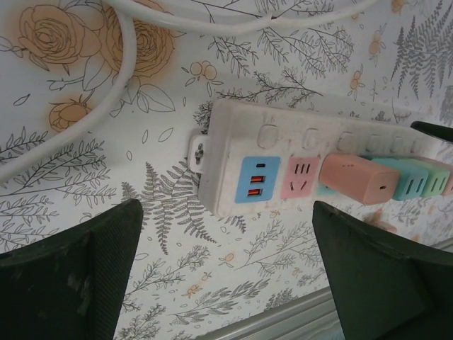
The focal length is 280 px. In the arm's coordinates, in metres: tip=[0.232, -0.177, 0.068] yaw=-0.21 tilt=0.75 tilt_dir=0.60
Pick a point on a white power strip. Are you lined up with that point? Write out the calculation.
White power strip: pixel (236, 138)
Spot straight below the gripper: (182, 172)
Error right in the image ≈ 0.025 m
Error up in the image ≈ 0.028 m
Image right, in the arm's axes = (cos(yaw), sin(yaw)) = (cos(-0.21), sin(-0.21)) = (0.978, -0.208)
Image up, in the arm's axes = (-sin(yaw), cos(yaw)) = (0.208, 0.978)
Move = error right · image right + error up · image up = 0.025 · (0.978, -0.208) + 0.028 · (0.208, 0.978) = (0.030, 0.022) m
Target = tip + move = (0.232, -0.177) + (0.030, 0.022) = (0.262, -0.155) m
Distance to move = √(0.030² + 0.022²) = 0.037 m
Lined up (within 0.02 m)? 0.037 ≥ 0.02, so no
